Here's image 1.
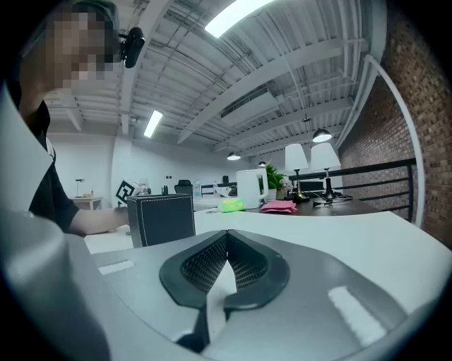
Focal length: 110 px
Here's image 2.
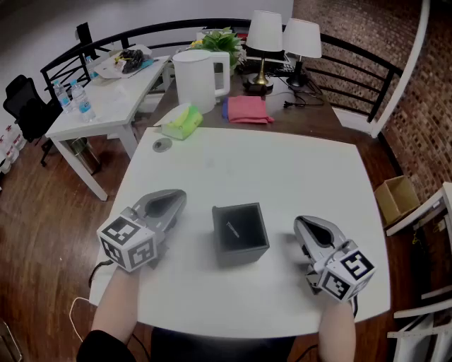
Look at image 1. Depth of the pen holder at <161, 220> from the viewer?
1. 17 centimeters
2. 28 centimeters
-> 1
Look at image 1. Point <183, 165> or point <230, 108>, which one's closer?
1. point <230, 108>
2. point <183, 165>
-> 1
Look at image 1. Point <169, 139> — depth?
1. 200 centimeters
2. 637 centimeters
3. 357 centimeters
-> 3
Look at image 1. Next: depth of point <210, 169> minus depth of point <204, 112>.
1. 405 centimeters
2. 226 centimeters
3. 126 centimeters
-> 2
